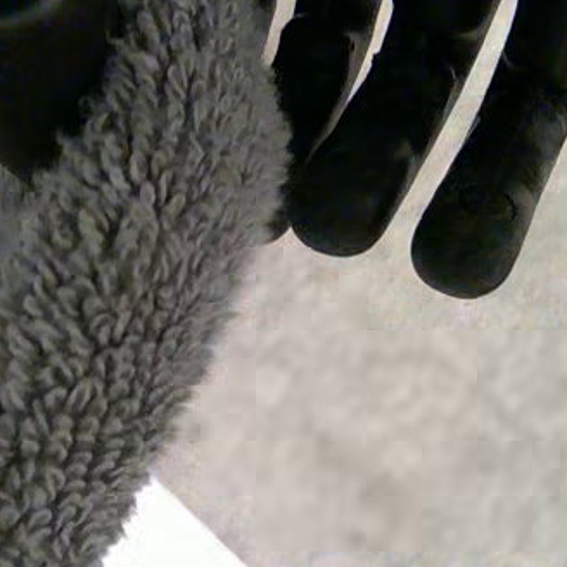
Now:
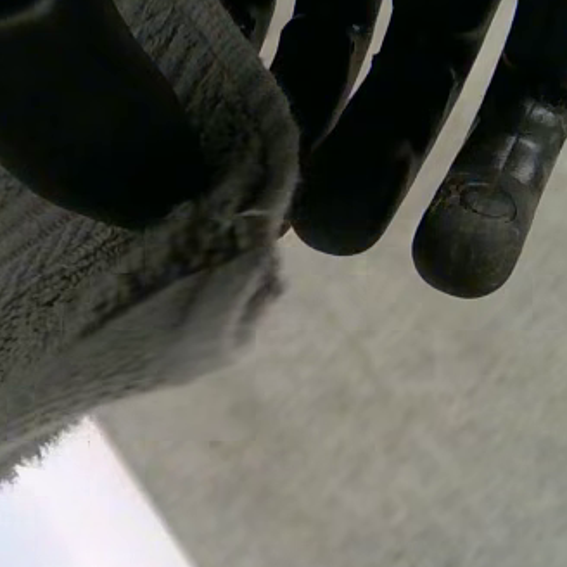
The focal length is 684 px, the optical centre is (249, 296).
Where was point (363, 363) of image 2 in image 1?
[496, 409]
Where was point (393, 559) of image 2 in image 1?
out of view
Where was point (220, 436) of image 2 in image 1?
[361, 530]
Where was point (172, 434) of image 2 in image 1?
[308, 542]
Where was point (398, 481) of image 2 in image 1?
out of view
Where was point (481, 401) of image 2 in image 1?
out of view
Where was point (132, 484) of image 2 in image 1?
out of view
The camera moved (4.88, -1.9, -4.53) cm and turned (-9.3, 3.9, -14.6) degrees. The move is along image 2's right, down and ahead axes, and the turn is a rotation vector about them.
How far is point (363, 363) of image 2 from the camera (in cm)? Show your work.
Same point in image 1: (496, 409)
Lens distortion: small
With the camera's turn undone = (496, 409) rotated by (9.3, -3.9, 14.6) degrees = (420, 347)
Parallax in x = 420 − 363 = 57 px
Pixels from centre = 420 − 249 = 171 px
Depth = (focal length × move right − pixels from centre × move ahead) / parallax = (684 × 4.88 − 171 × (-4.53)) / 57 = (3337.92 − (-774.63)) / 57 = 4112.55 / 57 = 72.2 cm
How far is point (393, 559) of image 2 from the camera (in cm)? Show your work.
Same point in image 1: out of view, so can't triangulate
Depth by eye ≈ 73.3 cm
